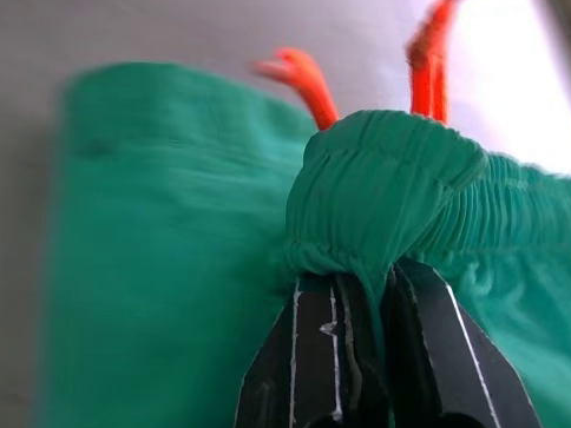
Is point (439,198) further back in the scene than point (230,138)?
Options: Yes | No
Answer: No
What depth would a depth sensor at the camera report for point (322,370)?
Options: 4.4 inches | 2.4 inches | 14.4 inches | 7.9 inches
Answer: 2.4 inches
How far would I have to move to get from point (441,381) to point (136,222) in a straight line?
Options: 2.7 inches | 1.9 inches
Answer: 2.7 inches
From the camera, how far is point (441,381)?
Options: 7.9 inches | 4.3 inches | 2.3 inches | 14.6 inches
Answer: 2.3 inches
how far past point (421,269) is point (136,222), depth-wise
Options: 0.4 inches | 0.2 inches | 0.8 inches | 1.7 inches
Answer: 0.8 inches
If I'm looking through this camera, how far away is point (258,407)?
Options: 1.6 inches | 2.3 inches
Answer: 2.3 inches
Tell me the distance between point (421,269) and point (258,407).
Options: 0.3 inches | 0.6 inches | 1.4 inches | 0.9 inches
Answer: 1.4 inches
